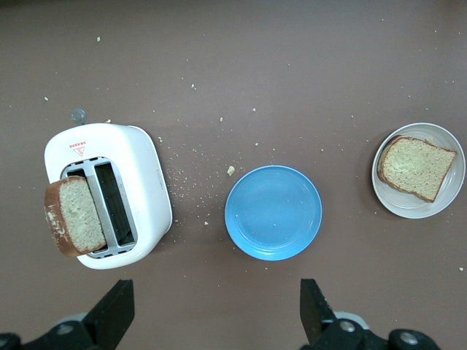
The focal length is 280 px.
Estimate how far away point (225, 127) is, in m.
0.571
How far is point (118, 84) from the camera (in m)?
0.552
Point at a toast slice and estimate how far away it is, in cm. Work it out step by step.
Position in the image: (414, 167)
Endpoints: (382, 152), (444, 177)
Size in the image = √((444 − 382)² + (177 − 152)²) = 67 px
Real size ≈ 13.7 cm
Depth = focal length × real size / size in the image = 280 × 13.7 / 67 = 57.3 cm
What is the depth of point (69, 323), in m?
0.105
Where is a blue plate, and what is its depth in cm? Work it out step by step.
Position in the image: (273, 207)
Endpoints: (225, 212), (321, 212)
Size in the image = 321 − 225 = 96 px
Real size ≈ 19.7 cm
Depth = focal length × real size / size in the image = 280 × 19.7 / 96 = 57.5 cm
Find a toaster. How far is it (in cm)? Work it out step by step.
Position in the image: (112, 154)
Endpoints: (88, 124), (134, 261)
Size in the image = √((134 − 88)² + (261 − 124)²) = 145 px
Real size ≈ 21.6 cm
Depth = focal length × real size / size in the image = 280 × 21.6 / 145 = 41.7 cm
